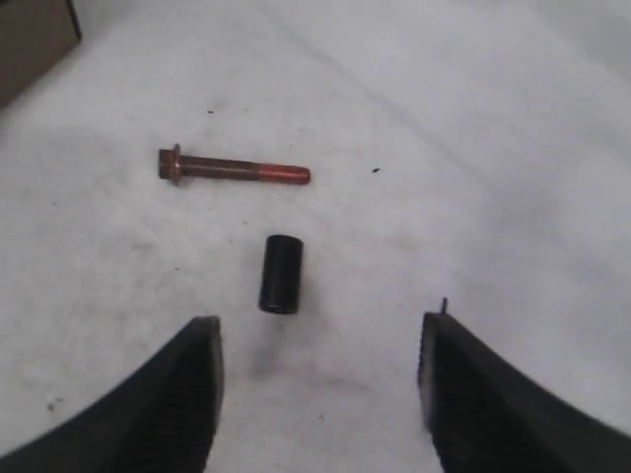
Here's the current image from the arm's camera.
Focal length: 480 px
Depth reading at the loose copper bolt (centimetres)? A rough figure will do.

23

I'm wondering whether the bare black sleeve is less wide than 4.4cm. (yes/no)

yes

How long is the bare black sleeve please (centimetres)? A rough figure will do.

4

